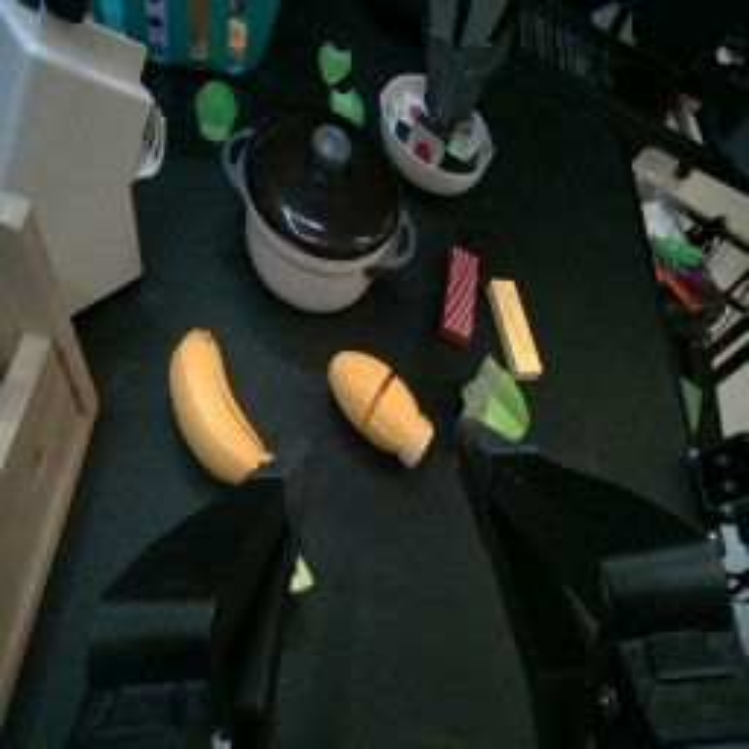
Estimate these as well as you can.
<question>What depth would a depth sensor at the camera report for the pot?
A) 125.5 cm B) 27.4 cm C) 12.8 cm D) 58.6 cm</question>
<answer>B)</answer>
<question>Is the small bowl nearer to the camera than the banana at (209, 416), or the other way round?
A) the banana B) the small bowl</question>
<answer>A)</answer>
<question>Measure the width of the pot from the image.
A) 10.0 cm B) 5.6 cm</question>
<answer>A)</answer>
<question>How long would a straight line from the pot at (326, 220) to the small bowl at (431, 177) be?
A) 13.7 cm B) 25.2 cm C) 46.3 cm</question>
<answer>A)</answer>
